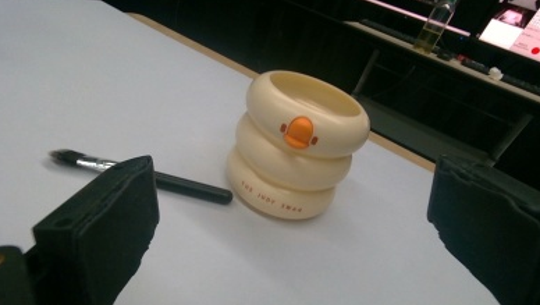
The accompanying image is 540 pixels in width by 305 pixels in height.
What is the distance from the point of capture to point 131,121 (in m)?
0.301

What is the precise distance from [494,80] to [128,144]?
1317 mm

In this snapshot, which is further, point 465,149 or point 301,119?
point 465,149

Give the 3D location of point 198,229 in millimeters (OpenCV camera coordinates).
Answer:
(-52, 56, 220)

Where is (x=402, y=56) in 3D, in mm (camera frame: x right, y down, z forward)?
(473, -342, 1073)

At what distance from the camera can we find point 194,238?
21.1 centimetres

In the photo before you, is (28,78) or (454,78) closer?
(28,78)

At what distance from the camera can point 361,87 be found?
1.679m

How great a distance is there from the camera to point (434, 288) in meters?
0.252

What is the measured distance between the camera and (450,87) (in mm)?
1505

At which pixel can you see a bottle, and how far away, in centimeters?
[437,21], 116.8 centimeters

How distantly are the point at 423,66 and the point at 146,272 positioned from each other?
113.4 cm

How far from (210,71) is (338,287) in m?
0.380

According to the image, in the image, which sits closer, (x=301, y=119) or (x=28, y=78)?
(x=301, y=119)

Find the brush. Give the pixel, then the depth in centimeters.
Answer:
[194, 188], 24.0 centimeters

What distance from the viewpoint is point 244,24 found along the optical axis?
5.206ft

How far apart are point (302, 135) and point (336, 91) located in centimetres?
8.6

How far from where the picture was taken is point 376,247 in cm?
26.9

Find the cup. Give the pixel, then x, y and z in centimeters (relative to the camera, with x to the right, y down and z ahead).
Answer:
[295, 142], at (1.7, -0.7, 20.6)

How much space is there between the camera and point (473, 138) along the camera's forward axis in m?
1.522
